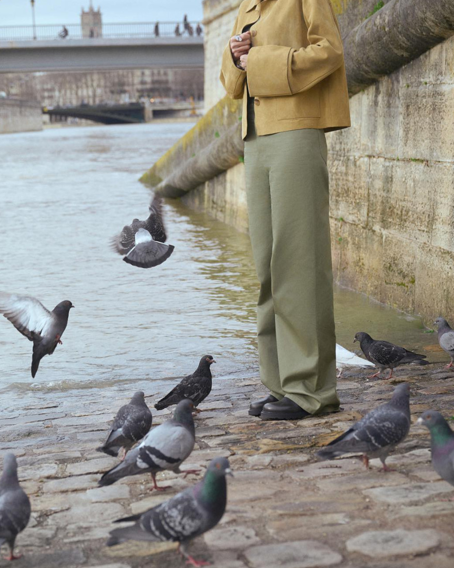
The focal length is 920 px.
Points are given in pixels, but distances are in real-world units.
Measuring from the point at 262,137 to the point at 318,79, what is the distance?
0.43m

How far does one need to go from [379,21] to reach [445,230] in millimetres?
1861

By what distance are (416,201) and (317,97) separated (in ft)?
9.79

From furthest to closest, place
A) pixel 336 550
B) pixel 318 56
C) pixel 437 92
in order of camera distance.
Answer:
pixel 437 92, pixel 318 56, pixel 336 550

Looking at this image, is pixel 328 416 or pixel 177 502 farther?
pixel 328 416

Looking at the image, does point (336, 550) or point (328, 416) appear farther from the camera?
point (328, 416)

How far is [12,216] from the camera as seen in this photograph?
15.7 m

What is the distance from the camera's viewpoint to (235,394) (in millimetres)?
5388

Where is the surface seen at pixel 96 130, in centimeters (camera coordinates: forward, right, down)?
(7797, -1116, -1306)

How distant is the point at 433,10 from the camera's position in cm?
629

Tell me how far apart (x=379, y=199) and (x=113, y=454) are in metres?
4.46

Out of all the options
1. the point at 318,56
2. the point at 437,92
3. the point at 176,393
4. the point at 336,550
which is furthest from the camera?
the point at 437,92

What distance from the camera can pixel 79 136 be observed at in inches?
2425

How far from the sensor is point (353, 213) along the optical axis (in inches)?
335

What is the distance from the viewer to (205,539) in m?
3.10

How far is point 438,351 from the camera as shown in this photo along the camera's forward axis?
20.1 ft

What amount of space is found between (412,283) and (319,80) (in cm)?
337

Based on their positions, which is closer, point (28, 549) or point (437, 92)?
point (28, 549)

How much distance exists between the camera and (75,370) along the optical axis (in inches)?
250

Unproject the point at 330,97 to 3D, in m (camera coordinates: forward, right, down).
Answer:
(4.34, 0.49, -0.88)

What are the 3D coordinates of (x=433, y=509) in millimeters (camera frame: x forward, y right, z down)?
(3194, 714, 779)

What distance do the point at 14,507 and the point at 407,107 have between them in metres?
5.17

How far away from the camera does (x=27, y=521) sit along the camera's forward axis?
3.08m
